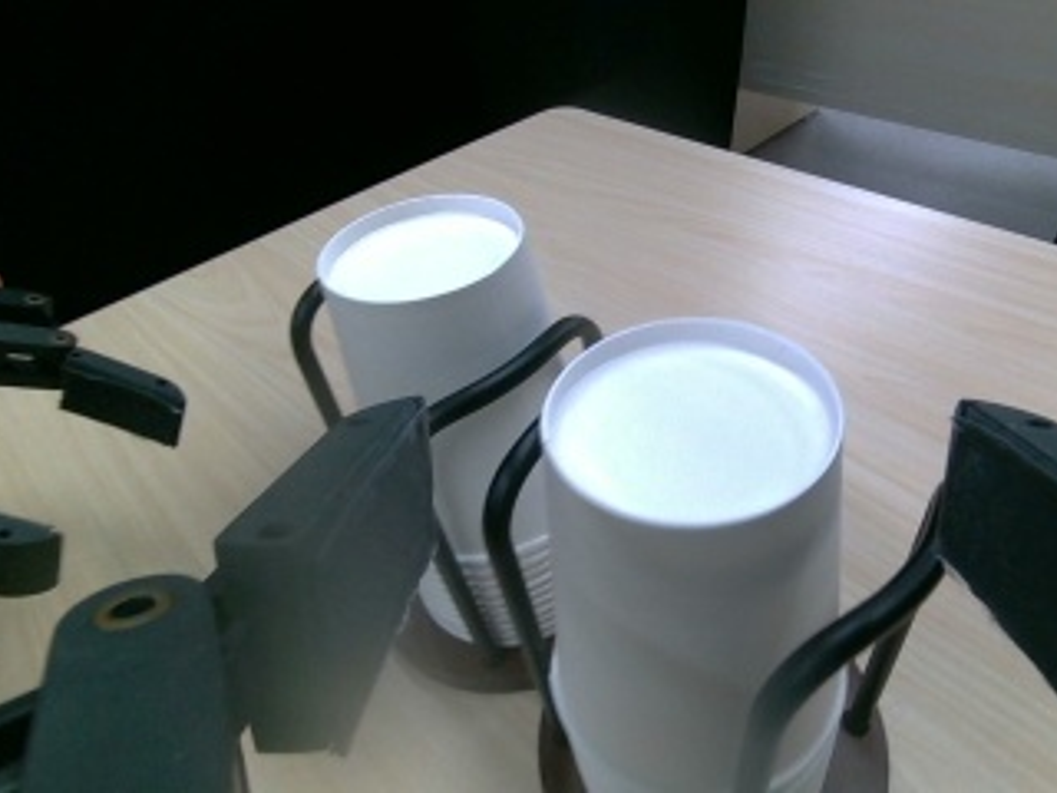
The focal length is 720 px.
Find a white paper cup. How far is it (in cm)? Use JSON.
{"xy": [695, 404], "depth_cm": 14.1}
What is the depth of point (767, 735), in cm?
12.2
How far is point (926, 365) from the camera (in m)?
0.36
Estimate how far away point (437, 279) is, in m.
0.17
